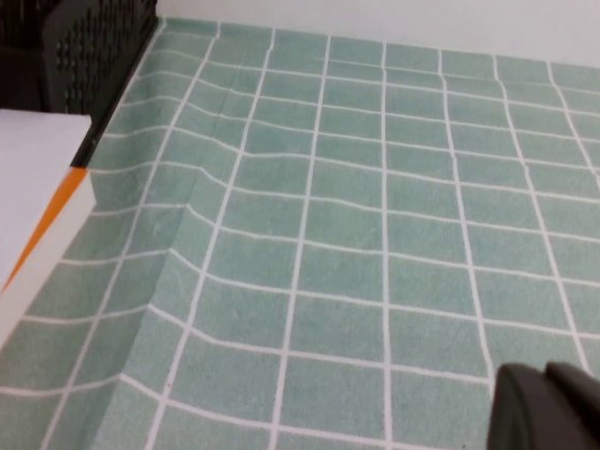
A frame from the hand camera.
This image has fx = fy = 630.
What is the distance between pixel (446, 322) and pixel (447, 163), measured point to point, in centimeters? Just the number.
15.7
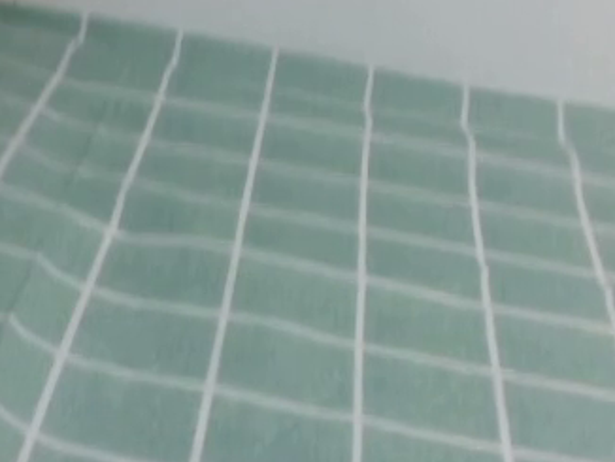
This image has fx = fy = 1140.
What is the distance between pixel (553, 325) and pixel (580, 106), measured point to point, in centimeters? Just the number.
21.5
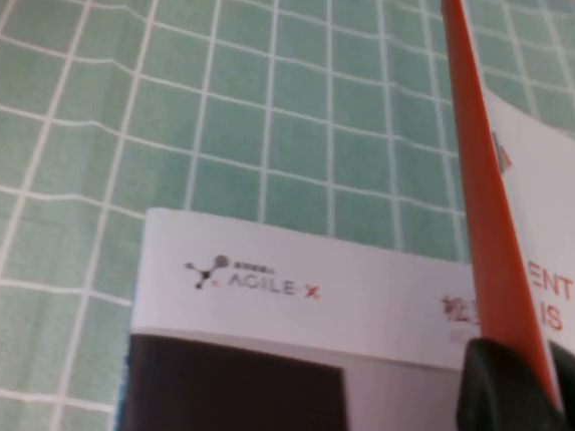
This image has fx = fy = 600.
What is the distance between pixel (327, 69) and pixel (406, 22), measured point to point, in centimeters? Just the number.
9.2
